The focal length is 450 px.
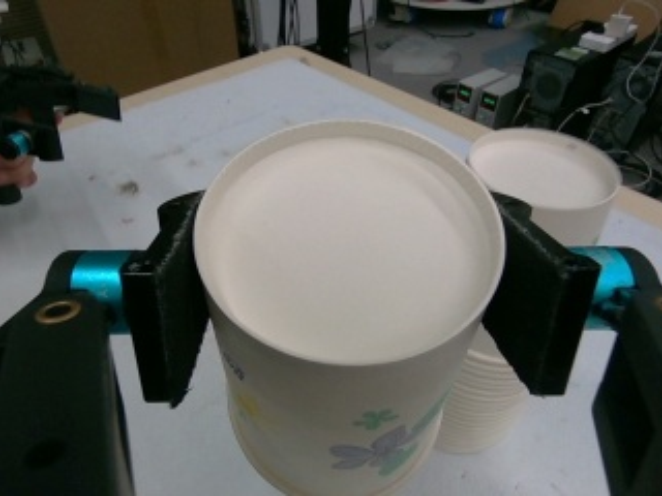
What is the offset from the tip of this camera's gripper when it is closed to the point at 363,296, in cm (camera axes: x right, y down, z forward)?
(0.4, 0.3, -2.8)

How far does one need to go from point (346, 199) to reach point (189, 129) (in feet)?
1.668

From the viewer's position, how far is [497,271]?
84mm

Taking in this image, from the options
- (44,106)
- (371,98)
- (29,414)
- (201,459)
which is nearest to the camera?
(29,414)

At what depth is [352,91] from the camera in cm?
61.8

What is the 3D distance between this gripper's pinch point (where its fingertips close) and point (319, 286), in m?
0.028

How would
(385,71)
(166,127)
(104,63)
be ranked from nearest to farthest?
(166,127) < (104,63) < (385,71)

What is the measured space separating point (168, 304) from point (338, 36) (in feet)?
5.179

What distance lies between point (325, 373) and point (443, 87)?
2135 mm

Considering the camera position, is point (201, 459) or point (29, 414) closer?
point (29, 414)

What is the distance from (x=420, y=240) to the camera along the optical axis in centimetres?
9.1

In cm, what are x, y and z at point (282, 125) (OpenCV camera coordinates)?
(-6.1, -15.2, 55.4)

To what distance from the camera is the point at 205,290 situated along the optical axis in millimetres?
80

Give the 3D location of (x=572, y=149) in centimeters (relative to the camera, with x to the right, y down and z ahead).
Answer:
(9.7, -4.0, 18.6)

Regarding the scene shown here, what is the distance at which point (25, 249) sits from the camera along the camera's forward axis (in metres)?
0.395

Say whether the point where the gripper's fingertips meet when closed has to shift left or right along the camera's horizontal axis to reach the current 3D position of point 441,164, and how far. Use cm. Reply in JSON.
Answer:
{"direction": "right", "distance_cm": 2.2}

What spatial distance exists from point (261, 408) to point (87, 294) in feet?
0.138

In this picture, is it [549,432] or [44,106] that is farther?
[44,106]

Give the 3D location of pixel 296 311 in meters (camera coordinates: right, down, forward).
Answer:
(-0.006, 0.012, 0.082)

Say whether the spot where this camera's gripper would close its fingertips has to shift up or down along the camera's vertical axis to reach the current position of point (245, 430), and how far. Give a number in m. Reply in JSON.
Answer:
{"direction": "down", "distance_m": 0.041}

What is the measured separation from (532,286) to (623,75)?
1.730 m

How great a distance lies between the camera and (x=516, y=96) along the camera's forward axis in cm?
175.4

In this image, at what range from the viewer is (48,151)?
0.973 feet

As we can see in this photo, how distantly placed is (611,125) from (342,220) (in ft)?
5.844

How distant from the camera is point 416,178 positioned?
0.326 ft

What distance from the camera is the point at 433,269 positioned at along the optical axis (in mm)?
88
